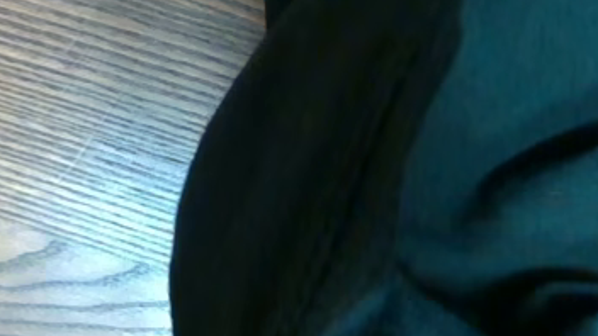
point (552, 160) z-depth	17 centimetres.
extra camera distance point (146, 277) compared to point (21, 63)	4 centimetres.
the dark fabric at (549, 121) distance from point (146, 277)	14 centimetres.
